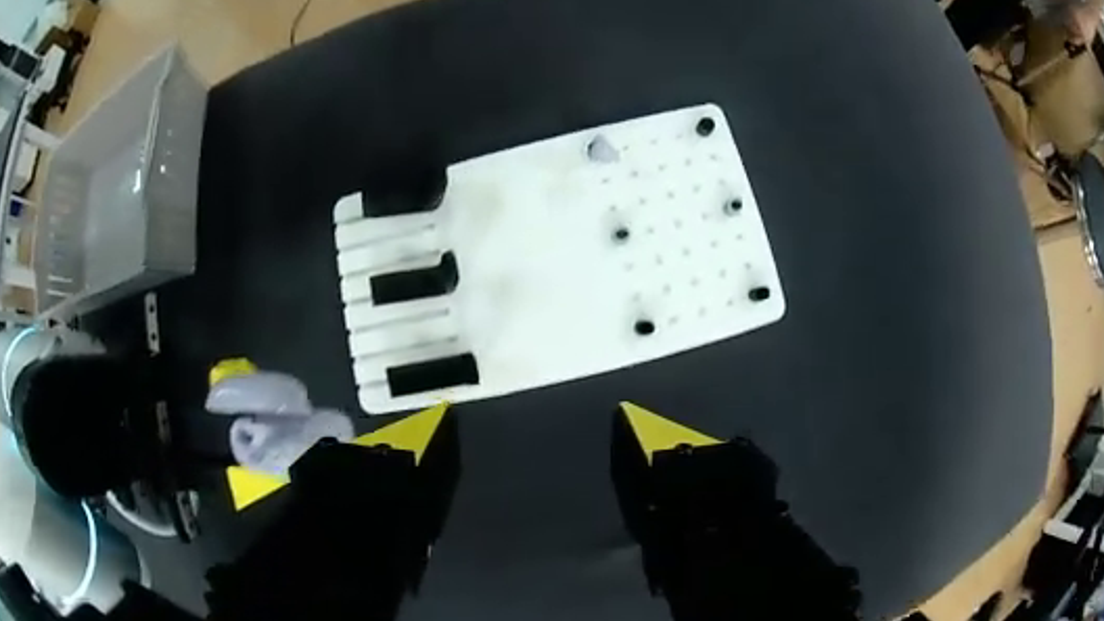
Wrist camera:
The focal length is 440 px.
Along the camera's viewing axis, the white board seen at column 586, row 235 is 29 centimetres out.
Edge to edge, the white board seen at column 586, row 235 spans 16 centimetres.
